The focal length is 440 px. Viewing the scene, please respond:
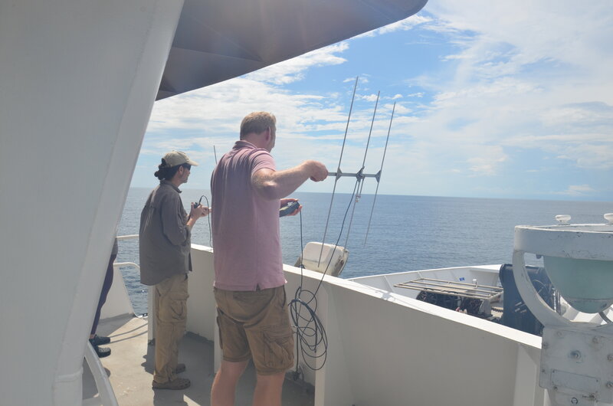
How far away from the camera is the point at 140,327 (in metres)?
4.19

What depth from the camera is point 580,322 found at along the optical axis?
1.29m

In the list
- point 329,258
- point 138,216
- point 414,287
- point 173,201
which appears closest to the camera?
point 173,201

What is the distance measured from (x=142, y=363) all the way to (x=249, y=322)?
190cm

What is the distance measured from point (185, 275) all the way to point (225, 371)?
1048mm

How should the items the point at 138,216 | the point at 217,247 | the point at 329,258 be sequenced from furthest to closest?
1. the point at 138,216
2. the point at 329,258
3. the point at 217,247

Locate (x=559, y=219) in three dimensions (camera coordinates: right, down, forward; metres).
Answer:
(0.85, 0.06, 1.49)

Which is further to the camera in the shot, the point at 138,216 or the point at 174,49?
the point at 138,216

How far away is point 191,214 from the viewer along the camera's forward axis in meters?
2.98

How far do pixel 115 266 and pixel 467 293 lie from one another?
14.4 ft

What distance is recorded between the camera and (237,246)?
1.84 meters

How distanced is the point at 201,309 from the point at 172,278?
1.03 metres

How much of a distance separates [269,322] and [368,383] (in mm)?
911

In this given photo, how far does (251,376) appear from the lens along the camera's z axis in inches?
121

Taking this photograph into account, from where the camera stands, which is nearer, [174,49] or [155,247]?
[174,49]

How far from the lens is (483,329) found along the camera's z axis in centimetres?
188

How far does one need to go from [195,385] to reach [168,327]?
1.48 ft

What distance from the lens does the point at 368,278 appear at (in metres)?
7.48

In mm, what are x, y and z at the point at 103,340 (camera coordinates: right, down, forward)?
(-1707, 1154, 3701)

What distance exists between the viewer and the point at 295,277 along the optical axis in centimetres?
281

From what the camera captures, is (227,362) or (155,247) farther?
(155,247)

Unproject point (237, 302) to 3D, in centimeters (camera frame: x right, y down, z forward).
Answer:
(-29, 42, 187)

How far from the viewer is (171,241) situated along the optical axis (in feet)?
9.07
